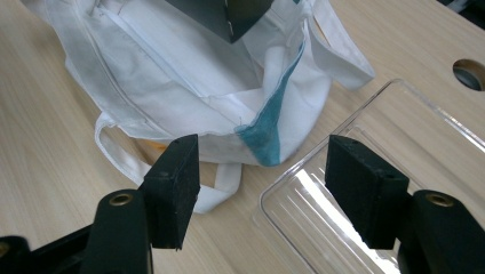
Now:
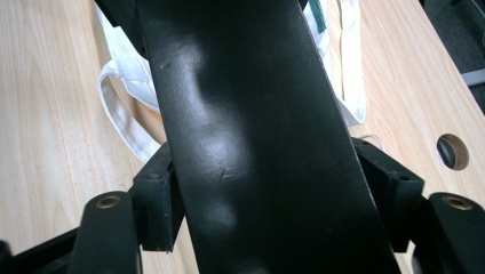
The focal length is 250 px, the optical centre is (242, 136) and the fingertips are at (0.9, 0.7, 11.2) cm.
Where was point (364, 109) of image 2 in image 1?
[368, 65]
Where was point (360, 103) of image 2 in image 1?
[362, 62]
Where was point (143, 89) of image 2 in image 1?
[144, 129]
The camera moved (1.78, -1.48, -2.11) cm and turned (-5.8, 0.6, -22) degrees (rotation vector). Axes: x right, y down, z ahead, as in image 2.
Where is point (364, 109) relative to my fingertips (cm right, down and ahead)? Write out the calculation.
Match in image 1: (368, 65)
Lens distortion: small
Without the rotation = (368, 65) rotated by (5.8, -0.6, 22) degrees = (390, 92)
Parallax in x = 390 − 364 = 26 px
Pixels from centre = 390 − 242 = 148 px
Depth = (focal length × move right − pixels from centre × move ahead) / parallax = (250 × 1.78 − 148 × (-2.11)) / 26 = (445 − (-312.28)) / 26 = 757.28 / 26 = 29.1 cm
Right of the camera ≈ 14.4 cm
Down from the camera ≈ -3.3 cm
From the fingertips = (right, down, depth) − fingertips = (14.4, -3.3, 29.1) − (0.9, 0.7, 11.2) = (13.5, -4.0, 17.9) cm
Would closing now pinch that exact spot? no
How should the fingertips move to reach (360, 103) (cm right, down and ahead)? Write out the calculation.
Match in image 1: (362, 62)
Lens distortion: small
Without the rotation = (362, 62) rotated by (5.8, -0.6, 22) degrees = (386, 86)
Parallax in x = 386 − 360 = 26 px
Pixels from centre = 386 − 242 = 144 px
Depth = (focal length × move right − pixels from centre × move ahead) / parallax = (250 × 1.78 − 144 × (-2.11)) / 26 = (445 − (-303.84)) / 26 = 748.84 / 26 = 28.8 cm
Right of the camera ≈ 13.8 cm
Down from the camera ≈ -3.9 cm
From the fingertips = (right, down, depth) − fingertips = (13.8, -3.9, 28.8) − (0.9, 0.7, 11.2) = (12.9, -4.6, 17.6) cm
Would closing now pinch that exact spot? no
